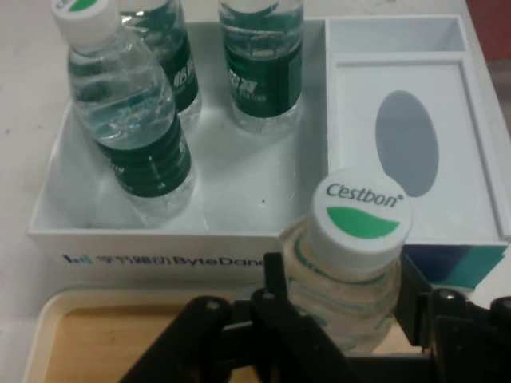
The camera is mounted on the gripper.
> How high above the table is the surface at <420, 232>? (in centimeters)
Its height is 7.4 centimeters.
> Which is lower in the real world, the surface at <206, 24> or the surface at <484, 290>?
It's the surface at <484, 290>.
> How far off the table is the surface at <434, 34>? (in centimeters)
Its height is 6.5 centimeters.
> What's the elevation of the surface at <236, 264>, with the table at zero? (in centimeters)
It's 3.7 centimeters up.
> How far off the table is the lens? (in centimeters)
It's 34.7 centimeters up.
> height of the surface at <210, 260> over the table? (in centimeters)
Its height is 4.4 centimeters.
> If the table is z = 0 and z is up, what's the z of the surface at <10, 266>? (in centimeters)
Its height is 0.0 centimeters.
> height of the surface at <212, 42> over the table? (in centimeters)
It's 5.9 centimeters up.
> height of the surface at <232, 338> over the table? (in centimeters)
Its height is 21.7 centimeters.
